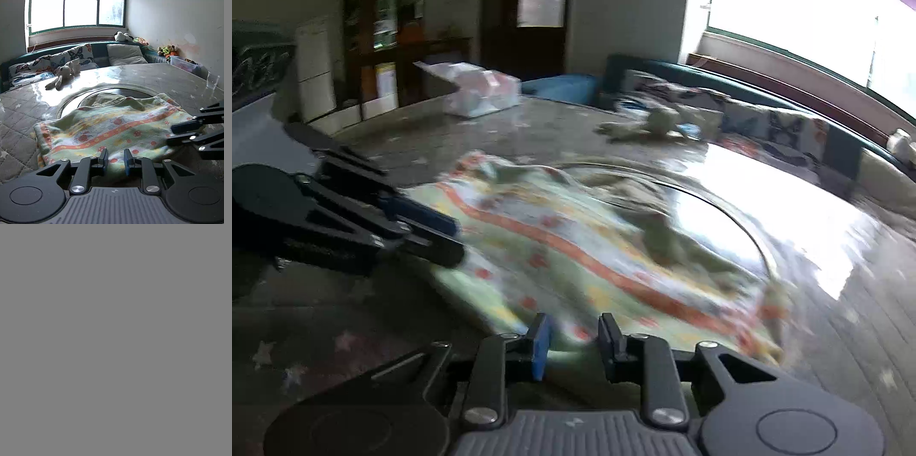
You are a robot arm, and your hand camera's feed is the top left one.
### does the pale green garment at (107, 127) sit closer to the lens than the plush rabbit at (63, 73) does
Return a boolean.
true

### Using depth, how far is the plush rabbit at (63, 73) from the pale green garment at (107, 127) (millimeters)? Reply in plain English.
From the plush rabbit at (63, 73) to the pale green garment at (107, 127) it is 337 mm.

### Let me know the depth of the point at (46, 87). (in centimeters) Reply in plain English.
The range from the camera to the point at (46, 87) is 39.5 cm.

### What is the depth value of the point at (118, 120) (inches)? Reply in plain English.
The point at (118, 120) appears at a camera distance of 8.8 in.

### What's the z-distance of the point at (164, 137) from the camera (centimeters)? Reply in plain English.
Relative to the camera, the point at (164, 137) sits at a depth of 19.8 cm.

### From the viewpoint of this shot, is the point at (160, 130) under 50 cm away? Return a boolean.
true

